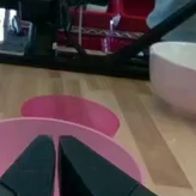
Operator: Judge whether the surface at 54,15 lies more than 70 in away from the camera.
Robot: no
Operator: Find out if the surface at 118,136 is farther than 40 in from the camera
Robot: no
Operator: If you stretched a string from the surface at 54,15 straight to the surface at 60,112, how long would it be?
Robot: 9.4 in
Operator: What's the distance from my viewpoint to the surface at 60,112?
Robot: 21.6 in
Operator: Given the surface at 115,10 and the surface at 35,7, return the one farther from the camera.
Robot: the surface at 115,10
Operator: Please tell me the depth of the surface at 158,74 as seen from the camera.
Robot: 25.3 in
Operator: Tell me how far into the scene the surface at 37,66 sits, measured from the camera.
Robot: 29.8 in
